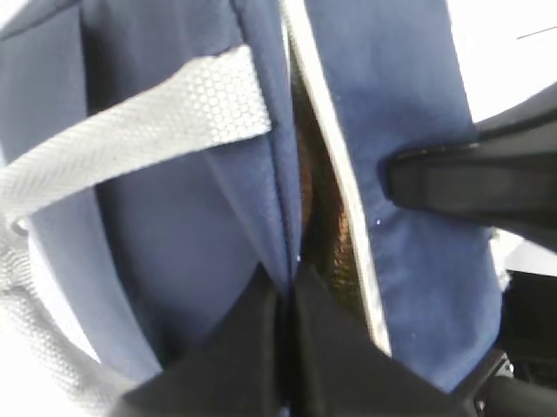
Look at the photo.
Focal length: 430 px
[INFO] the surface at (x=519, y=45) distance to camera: 62.3cm
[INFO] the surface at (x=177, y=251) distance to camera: 13.5cm
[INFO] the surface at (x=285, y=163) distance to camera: 10.0cm
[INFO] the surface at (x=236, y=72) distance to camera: 9.7cm
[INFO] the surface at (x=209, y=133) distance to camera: 10.2cm
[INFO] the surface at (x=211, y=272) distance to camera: 13.1cm
